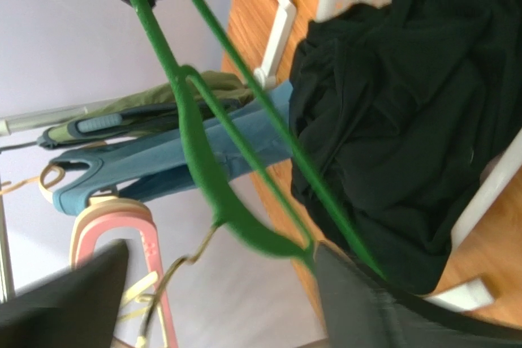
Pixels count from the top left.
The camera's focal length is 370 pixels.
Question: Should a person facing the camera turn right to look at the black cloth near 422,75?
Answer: no

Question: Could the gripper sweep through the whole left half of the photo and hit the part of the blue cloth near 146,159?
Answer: yes

